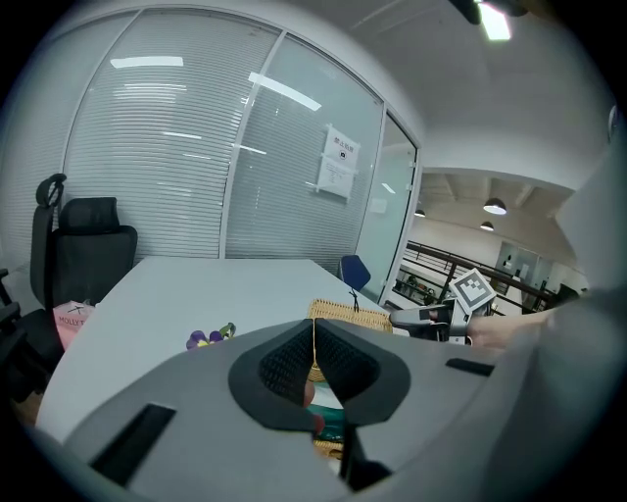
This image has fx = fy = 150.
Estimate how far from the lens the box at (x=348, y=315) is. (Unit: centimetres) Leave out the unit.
28

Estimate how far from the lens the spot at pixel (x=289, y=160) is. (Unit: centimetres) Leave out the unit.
81

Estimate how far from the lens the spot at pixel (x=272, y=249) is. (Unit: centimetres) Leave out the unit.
92

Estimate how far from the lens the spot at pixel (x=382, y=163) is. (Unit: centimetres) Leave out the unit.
137

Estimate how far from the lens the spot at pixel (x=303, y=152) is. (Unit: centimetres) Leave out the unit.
84

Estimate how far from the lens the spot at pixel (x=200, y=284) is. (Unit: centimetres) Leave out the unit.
47

